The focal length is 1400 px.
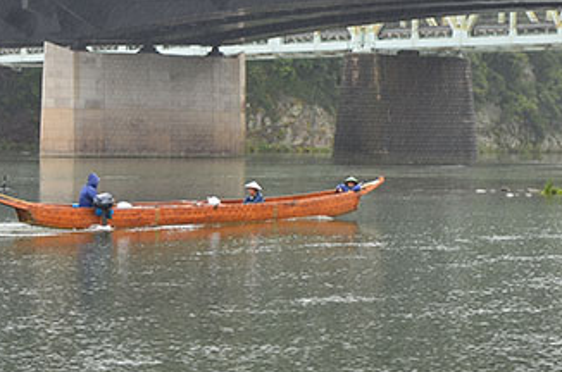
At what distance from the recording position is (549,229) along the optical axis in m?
41.9

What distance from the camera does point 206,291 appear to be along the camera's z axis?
2716 cm

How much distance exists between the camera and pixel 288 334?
2236 centimetres

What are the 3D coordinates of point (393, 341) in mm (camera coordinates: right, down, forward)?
(1753, 2424, 21972)

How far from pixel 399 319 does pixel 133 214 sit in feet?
52.6

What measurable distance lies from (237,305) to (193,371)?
238 inches

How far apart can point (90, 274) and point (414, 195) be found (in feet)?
101

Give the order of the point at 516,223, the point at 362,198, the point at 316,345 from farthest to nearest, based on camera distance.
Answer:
the point at 362,198 > the point at 516,223 > the point at 316,345

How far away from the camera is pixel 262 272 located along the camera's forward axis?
3045 centimetres

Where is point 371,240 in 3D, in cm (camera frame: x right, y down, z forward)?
(246, 147, 3829)

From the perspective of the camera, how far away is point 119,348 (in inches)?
826

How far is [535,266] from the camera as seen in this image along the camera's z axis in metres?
32.2

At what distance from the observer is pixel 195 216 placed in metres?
40.3

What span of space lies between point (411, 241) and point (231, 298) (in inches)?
490

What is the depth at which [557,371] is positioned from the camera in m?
19.7

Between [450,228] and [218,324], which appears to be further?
[450,228]

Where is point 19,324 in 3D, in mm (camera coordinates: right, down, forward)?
(-4318, 2296, 23081)

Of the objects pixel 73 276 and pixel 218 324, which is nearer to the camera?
pixel 218 324

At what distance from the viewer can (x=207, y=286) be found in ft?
91.7

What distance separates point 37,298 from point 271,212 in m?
17.2

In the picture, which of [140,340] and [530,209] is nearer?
[140,340]

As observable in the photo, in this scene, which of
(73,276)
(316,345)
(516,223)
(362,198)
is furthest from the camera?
(362,198)

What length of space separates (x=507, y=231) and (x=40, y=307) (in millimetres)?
19645
